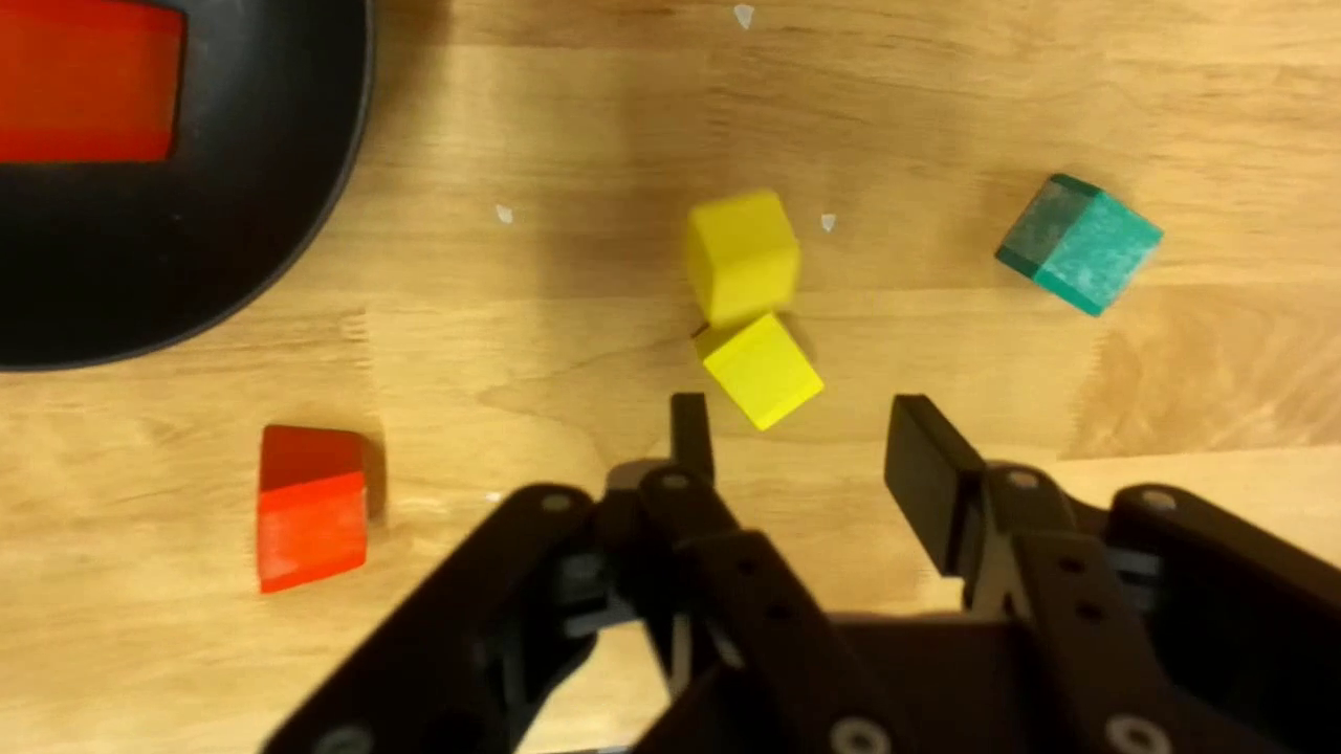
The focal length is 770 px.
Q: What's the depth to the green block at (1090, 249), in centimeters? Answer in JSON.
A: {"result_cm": 25.0}
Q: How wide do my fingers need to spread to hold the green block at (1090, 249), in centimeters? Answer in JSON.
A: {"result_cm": 4.0}
